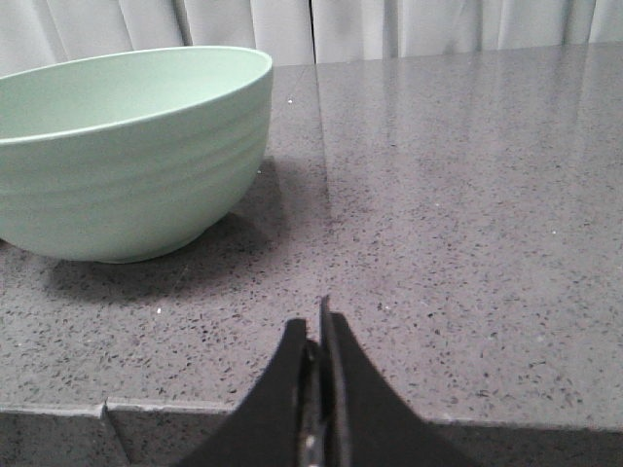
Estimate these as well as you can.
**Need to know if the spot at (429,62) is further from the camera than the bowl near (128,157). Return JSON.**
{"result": true}

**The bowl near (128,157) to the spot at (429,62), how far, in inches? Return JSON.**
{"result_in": 21.9}

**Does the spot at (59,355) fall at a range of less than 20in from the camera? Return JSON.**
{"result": true}

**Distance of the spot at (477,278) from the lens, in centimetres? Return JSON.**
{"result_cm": 24.4}

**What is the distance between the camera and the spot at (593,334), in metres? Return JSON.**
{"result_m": 0.204}

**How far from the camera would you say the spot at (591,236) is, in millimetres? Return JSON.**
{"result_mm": 266}

